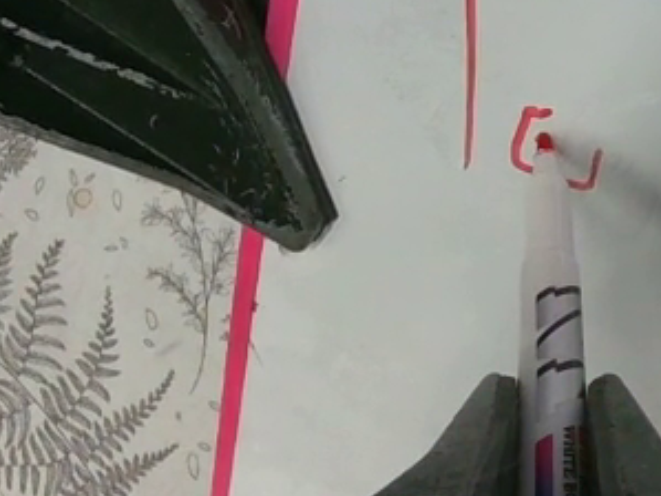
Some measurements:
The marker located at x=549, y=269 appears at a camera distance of 14.8 cm.
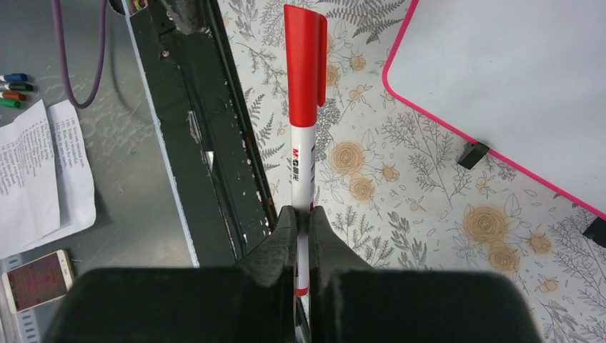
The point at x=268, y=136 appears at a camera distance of 40.9 cm.
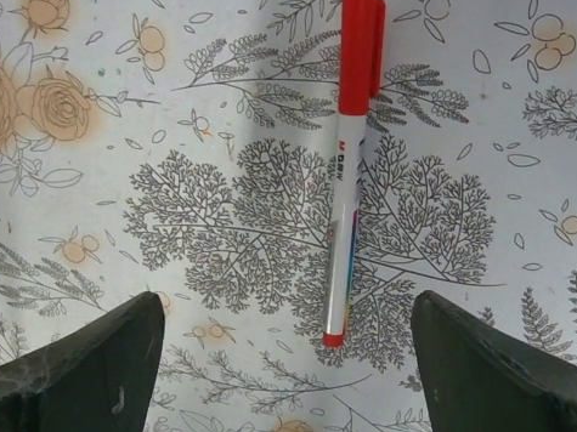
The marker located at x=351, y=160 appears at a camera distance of 19.5 cm.
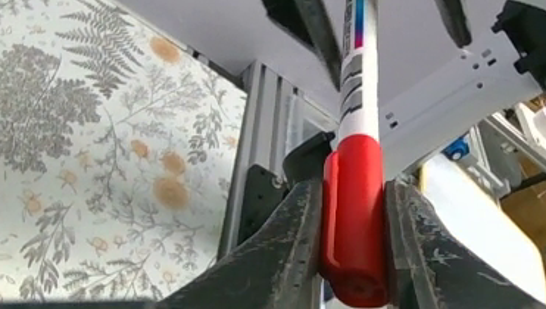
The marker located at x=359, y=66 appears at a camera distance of 16.9 cm.
